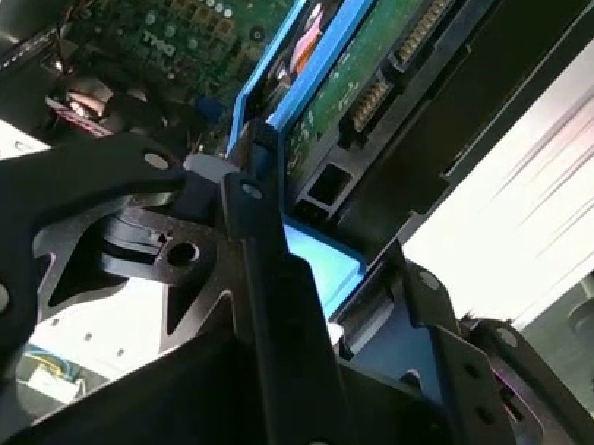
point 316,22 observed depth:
18.5 cm
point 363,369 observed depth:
9.5 cm
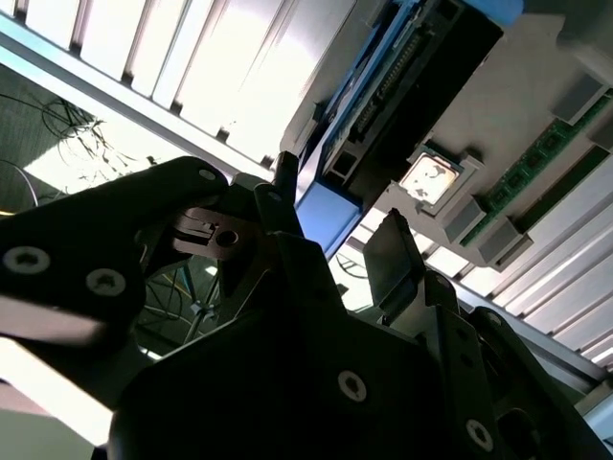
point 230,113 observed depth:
28.6 cm
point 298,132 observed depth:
26.9 cm
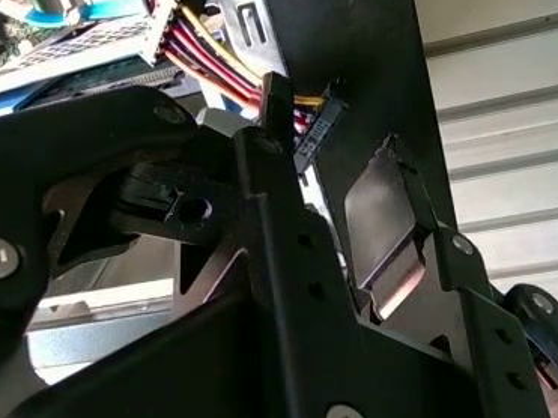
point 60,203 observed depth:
8.8 cm
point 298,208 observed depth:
9.8 cm
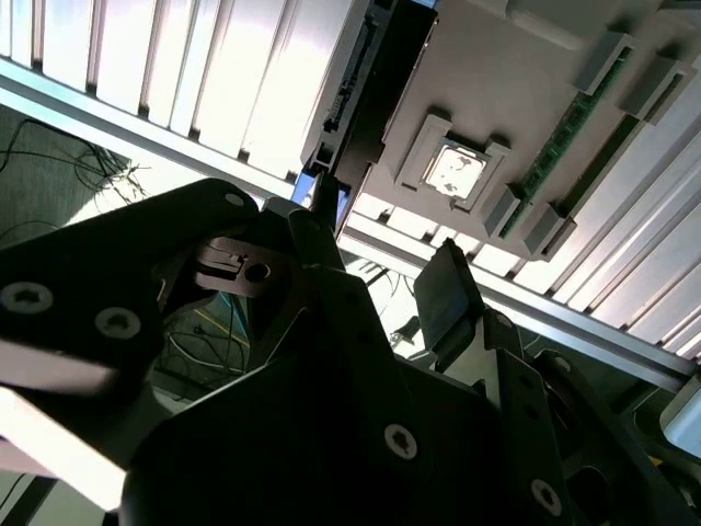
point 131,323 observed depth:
6.6 cm
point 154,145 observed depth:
33.7 cm
